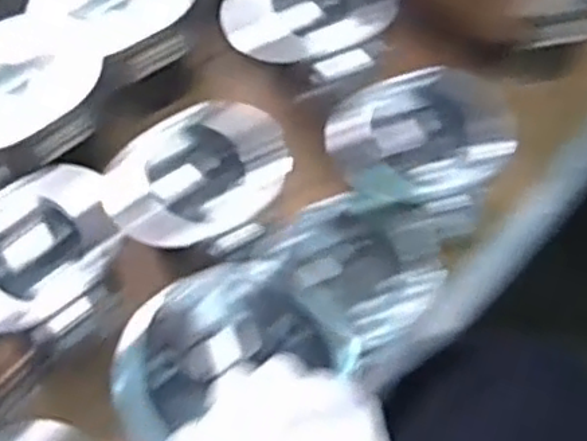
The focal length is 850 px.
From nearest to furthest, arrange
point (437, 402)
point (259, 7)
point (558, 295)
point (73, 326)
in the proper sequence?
point (437, 402)
point (73, 326)
point (259, 7)
point (558, 295)

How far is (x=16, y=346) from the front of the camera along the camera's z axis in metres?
0.663

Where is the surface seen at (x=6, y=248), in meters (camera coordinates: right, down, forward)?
(-0.218, 0.021, 0.643)

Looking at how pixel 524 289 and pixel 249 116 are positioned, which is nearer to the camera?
pixel 249 116

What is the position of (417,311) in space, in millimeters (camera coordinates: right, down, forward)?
(85, 62, 582)

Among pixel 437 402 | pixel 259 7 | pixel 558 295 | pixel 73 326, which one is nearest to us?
pixel 437 402

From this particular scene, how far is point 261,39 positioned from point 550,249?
40.2cm

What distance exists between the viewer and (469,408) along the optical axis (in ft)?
1.759

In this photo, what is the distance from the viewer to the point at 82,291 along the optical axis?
59.8cm

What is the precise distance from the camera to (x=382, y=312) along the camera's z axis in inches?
22.80

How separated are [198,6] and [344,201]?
0.744ft

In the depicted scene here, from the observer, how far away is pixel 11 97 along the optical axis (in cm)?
68.1

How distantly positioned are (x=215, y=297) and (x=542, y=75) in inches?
17.93

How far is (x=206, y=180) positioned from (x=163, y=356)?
25.0 cm

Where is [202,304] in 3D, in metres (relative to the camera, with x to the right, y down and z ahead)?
(-0.047, 0.043, 0.438)

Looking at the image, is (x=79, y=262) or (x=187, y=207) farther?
(x=187, y=207)

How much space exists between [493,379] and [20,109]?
419 millimetres

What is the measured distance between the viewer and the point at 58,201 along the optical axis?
2.123 ft

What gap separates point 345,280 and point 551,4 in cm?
28.6

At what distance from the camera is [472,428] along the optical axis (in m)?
0.534

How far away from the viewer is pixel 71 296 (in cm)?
59.8

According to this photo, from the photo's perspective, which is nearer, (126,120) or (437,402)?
(437,402)

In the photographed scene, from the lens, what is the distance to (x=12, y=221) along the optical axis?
0.633 m
